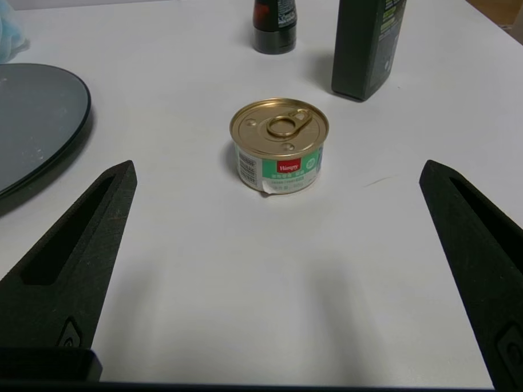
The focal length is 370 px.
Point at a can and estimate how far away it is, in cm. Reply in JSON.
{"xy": [279, 145], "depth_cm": 26.3}
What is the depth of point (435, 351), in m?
0.194
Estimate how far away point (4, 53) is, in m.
0.480
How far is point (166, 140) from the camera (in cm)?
34.2
